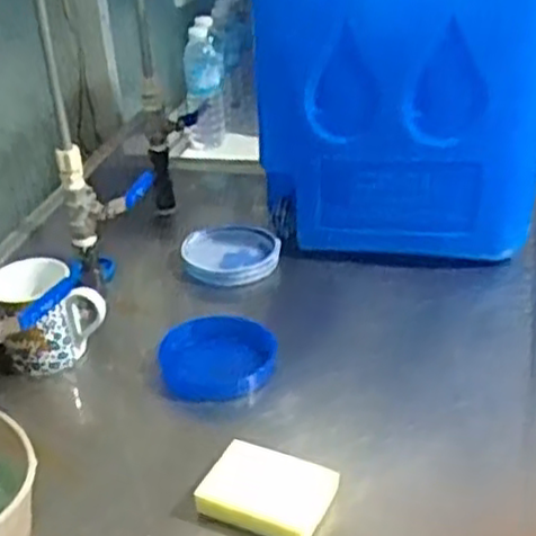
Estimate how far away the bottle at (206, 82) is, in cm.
142.2
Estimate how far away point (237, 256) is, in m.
1.034
